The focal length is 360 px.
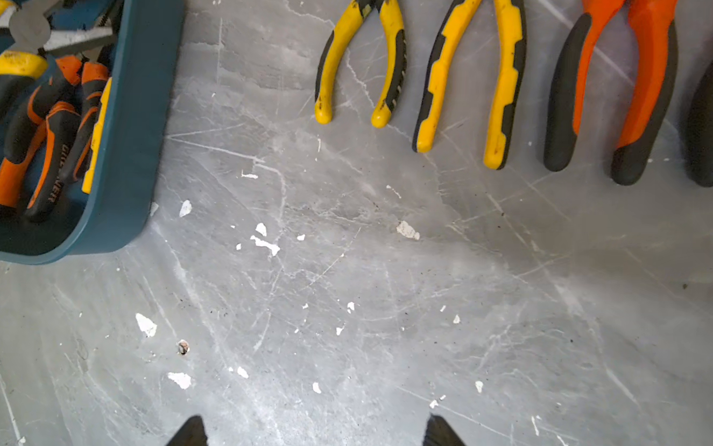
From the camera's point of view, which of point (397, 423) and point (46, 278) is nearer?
point (397, 423)

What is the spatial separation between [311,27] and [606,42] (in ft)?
0.60

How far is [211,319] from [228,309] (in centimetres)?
1.5

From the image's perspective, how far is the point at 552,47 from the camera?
0.789 feet

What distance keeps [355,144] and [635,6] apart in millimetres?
166

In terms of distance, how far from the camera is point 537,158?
0.767ft

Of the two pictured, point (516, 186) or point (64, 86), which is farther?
point (64, 86)

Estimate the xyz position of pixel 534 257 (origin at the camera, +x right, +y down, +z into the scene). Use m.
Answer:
(0.101, 0.019, 0.227)

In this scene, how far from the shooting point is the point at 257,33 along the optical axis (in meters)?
0.27

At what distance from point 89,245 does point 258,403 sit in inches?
5.98

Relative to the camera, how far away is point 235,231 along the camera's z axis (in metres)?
0.26

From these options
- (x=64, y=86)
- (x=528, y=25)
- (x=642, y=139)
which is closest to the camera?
(x=642, y=139)

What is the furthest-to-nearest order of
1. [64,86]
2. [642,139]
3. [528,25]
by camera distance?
1. [64,86]
2. [528,25]
3. [642,139]

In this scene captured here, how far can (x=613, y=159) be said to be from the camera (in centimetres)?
22.8

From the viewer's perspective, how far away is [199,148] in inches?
10.59

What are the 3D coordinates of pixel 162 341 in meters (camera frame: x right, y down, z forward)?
(-0.147, 0.084, 0.256)

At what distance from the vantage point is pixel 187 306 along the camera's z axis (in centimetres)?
25.6

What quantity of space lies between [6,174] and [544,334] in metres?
0.40

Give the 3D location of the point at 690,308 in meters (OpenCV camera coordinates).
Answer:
(0.171, 0.042, 0.214)

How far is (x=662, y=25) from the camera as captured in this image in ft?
0.71

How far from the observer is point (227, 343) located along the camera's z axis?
0.25 metres

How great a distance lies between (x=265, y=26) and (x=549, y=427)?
306mm

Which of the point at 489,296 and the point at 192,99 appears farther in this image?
the point at 192,99
